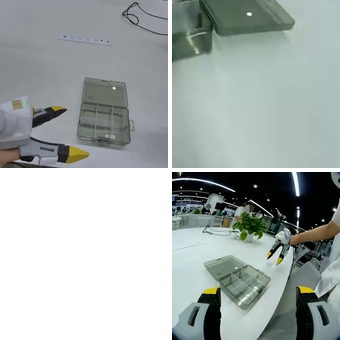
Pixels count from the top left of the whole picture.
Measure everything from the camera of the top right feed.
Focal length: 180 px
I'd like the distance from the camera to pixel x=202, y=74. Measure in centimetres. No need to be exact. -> 20 centimetres.
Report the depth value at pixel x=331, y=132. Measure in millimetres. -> 200 millimetres.
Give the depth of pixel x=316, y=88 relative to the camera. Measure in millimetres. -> 228 millimetres.
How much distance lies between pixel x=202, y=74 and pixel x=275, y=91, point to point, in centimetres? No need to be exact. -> 9 centimetres.
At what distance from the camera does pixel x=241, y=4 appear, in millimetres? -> 259 millimetres.
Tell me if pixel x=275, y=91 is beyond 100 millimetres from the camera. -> Yes.
